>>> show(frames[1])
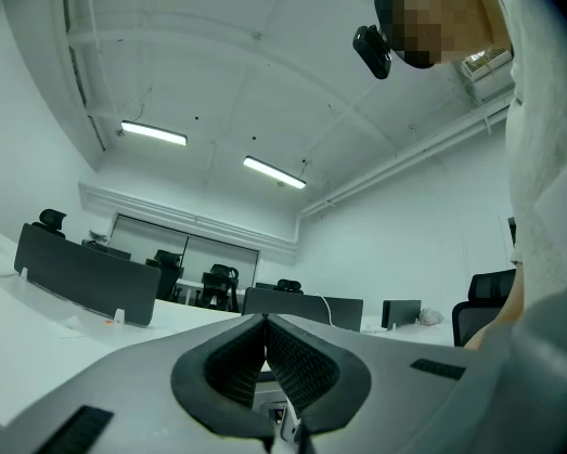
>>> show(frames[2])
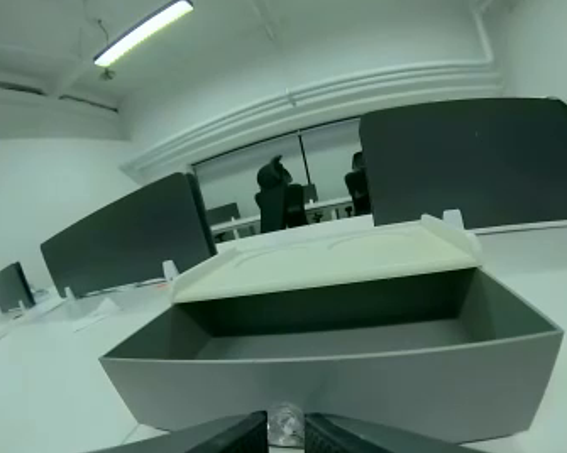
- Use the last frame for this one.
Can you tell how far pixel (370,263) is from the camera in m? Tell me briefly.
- The camera depth at pixel (370,263) is 0.17 m.
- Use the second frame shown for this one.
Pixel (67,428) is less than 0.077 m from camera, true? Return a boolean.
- false
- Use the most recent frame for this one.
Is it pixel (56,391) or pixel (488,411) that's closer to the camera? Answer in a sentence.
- Between pixel (56,391) and pixel (488,411), the one that comes first in depth is pixel (488,411).
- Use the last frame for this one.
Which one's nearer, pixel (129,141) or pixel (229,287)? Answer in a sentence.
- Out of pixel (129,141) and pixel (229,287), closest to the camera is pixel (229,287).
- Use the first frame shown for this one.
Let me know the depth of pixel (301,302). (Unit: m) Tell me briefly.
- The photo places pixel (301,302) at a depth of 0.77 m.
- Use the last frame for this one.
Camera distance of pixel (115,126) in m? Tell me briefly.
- Pixel (115,126) is at a depth of 3.67 m.
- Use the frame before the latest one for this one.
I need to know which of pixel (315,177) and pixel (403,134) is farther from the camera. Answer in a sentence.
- Of the two, pixel (315,177) and pixel (403,134), the farther is pixel (315,177).
